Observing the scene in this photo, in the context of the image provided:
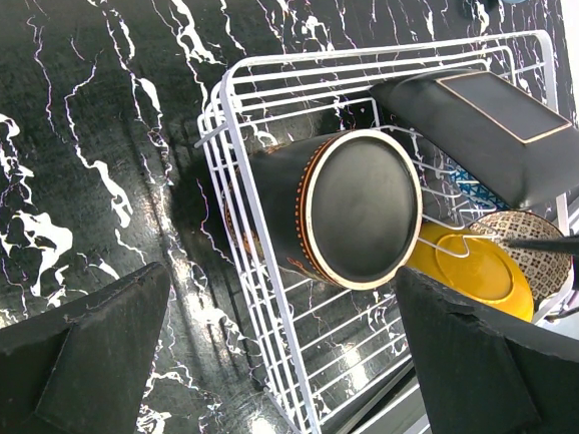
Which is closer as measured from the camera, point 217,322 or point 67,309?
point 67,309

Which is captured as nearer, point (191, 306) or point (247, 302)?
point (191, 306)

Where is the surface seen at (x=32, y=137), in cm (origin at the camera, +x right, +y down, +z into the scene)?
(-17.4, -5.3, 26.2)

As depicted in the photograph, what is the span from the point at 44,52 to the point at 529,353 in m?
0.318

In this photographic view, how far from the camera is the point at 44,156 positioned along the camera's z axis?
0.873 feet

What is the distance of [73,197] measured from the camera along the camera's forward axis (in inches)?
10.89

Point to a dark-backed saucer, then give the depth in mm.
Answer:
[358,204], 244 mm

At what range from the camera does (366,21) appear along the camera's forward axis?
16.90 inches

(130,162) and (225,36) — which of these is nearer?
(130,162)

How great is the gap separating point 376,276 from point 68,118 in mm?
238

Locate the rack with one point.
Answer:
(257, 280)

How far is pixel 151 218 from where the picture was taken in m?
0.307

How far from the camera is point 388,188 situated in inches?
10.13

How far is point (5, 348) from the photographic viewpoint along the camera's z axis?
64 millimetres

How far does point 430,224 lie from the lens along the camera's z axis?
0.456 m

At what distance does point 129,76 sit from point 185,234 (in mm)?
128

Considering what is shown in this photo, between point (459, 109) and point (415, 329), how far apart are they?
0.909 feet

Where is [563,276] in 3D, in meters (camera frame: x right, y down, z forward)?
(0.320, 0.069, 0.451)

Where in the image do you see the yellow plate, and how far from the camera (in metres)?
(474, 270), 0.400 metres

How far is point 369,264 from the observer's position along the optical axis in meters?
0.250
